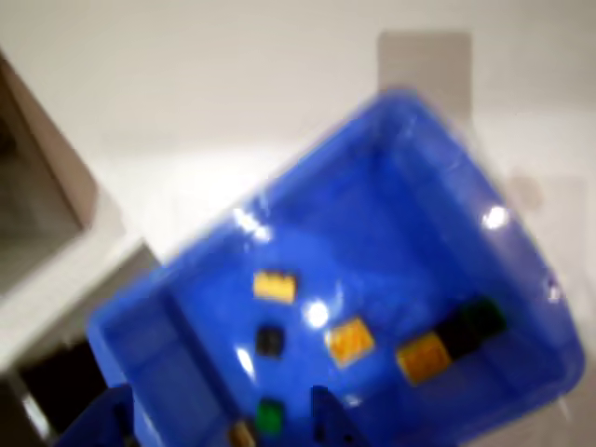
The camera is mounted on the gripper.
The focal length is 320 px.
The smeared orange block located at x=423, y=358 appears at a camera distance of 20.5 centimeters.
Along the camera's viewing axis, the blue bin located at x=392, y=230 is 21.3 centimeters out.
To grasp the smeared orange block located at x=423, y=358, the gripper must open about 3.0 centimeters.
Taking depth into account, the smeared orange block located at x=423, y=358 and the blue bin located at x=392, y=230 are 8.3 centimeters apart.
